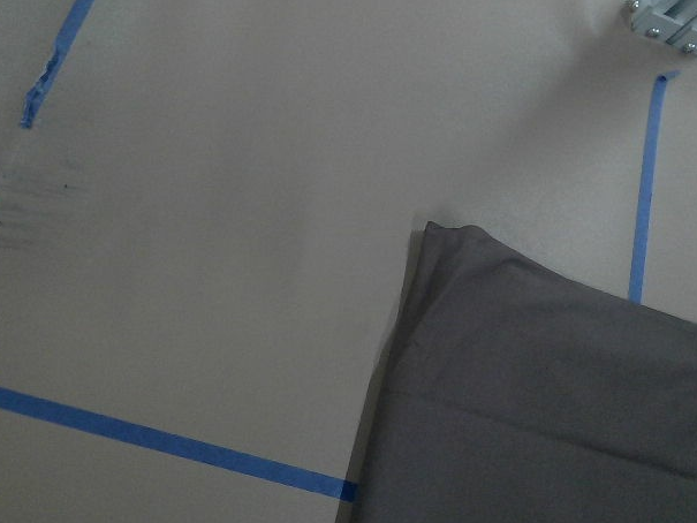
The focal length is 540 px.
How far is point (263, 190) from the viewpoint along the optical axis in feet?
1.079

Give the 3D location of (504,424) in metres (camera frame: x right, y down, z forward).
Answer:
(0.093, 0.097, 0.319)

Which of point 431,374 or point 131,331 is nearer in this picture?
point 131,331

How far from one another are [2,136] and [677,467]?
1.485 feet

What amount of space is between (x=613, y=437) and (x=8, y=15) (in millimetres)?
453

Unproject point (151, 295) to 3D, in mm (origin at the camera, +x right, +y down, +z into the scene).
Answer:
(-110, 19, 302)

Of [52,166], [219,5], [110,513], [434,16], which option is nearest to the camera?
[110,513]

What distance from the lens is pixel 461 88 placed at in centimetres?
37.4

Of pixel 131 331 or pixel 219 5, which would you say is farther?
pixel 219 5

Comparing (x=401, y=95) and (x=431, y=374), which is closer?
(x=431, y=374)

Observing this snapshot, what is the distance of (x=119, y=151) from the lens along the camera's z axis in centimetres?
31.8

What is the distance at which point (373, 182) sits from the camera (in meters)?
0.344

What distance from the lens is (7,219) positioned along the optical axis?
0.974 ft

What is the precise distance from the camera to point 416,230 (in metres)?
0.343

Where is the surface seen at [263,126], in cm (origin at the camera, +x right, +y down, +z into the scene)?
(-5.4, -8.6, 33.9)

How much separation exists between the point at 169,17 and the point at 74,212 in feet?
0.464

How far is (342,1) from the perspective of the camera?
37.3 cm

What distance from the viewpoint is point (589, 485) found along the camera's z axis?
1.049ft

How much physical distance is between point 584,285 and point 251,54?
0.267m

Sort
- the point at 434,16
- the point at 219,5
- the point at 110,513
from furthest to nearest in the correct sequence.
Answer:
the point at 434,16 → the point at 219,5 → the point at 110,513

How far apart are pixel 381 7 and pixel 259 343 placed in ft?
0.817

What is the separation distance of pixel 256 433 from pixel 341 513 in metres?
0.063

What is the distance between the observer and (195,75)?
0.339 m
